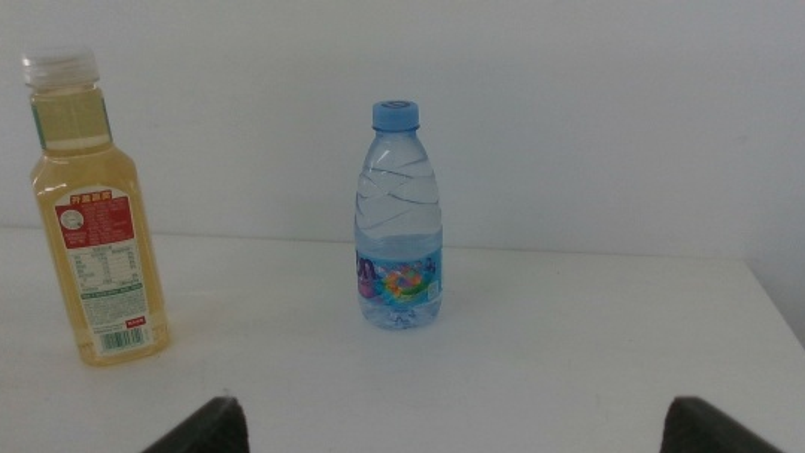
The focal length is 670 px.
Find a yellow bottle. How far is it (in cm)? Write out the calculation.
Position in the image: (96, 224)
Edge pixels: (58, 56), (123, 361)
Size in pixels = √((123 - 58)² + (361 - 56)²) = 312 px
Physical size ≈ 20.1 cm
Depth = focal length × physical size / size in pixels = 670 × 20.1 / 312 = 43.2 cm
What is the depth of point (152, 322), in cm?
47.0
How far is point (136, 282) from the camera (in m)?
0.45
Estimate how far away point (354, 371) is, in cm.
46.0
